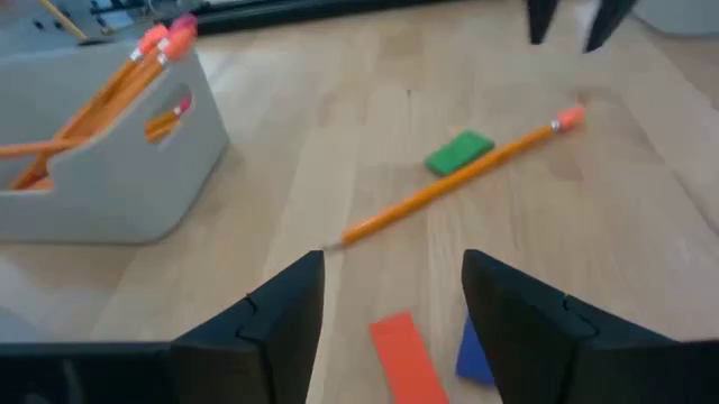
> Is a small leftward camera yaw a good way to centre the green block @ x=470, y=145?
no
> If this photo were printed across a two-page spread, which page would the green block @ x=470, y=145 be on, left or right?
right
